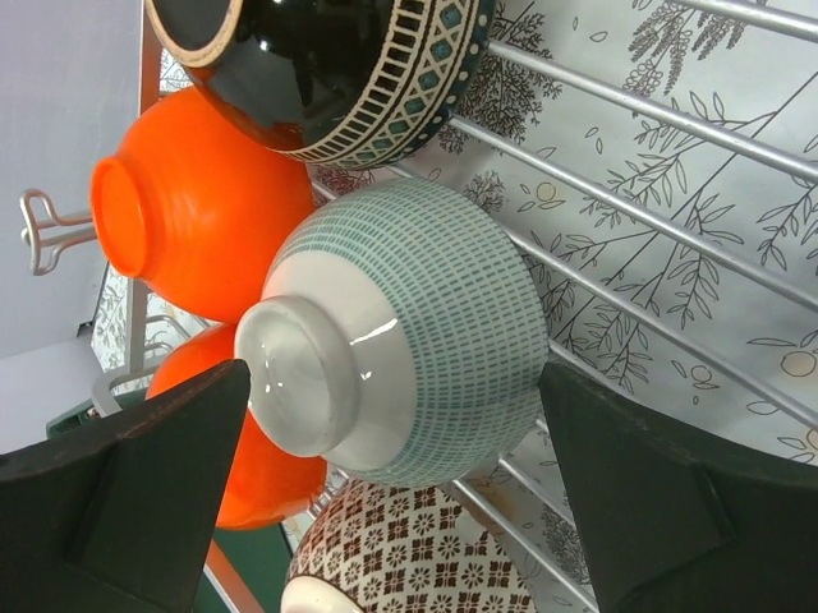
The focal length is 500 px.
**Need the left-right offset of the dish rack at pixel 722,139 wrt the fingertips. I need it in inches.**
That's 2.9 in to the right.

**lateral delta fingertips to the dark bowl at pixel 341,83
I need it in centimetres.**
I'd say 1.4 cm to the left.

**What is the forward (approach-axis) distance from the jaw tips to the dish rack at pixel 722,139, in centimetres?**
2.0 cm along the approach axis.

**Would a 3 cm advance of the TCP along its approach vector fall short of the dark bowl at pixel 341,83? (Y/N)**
Y

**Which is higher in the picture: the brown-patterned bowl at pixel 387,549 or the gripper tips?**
In the picture, the gripper tips appear higher than the brown-patterned bowl at pixel 387,549.

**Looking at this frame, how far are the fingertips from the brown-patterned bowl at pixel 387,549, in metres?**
The fingertips are 0.073 m from the brown-patterned bowl at pixel 387,549.

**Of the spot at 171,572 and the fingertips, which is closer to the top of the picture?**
The fingertips are closer to the top edge than the spot at 171,572.

